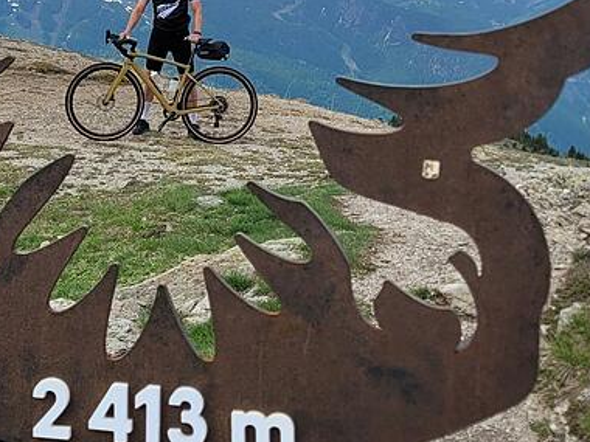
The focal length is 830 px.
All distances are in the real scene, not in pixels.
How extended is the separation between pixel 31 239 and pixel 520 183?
564cm

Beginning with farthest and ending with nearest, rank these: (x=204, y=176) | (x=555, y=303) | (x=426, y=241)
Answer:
1. (x=204, y=176)
2. (x=426, y=241)
3. (x=555, y=303)

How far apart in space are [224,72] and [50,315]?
7.72 m

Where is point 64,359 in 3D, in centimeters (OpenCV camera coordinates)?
(-79, 47, 280)

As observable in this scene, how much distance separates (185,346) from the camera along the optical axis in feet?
9.08

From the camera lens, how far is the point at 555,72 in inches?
102

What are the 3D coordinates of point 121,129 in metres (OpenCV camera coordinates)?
(-2.40, -1.27, 11.30)

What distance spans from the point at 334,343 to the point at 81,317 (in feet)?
2.82

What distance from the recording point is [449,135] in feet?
8.60

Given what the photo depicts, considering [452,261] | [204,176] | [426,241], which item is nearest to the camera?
[452,261]

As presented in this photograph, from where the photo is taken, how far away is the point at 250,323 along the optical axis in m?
2.75

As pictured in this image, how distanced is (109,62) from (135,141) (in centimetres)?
164

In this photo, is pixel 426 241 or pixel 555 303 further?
pixel 426 241

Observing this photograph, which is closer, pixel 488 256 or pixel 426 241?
pixel 488 256

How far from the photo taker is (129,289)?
718 cm

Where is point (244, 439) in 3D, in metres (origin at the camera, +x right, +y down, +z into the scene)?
(-0.17, 0.72, 2.76)

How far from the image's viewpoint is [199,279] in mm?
7126

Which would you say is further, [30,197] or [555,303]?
[555,303]

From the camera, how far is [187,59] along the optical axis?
10482mm

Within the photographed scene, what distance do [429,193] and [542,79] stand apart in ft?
1.58

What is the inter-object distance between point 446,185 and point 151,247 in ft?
19.3

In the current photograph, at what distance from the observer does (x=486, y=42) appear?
2.58 metres

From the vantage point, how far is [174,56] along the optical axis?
10.5 metres
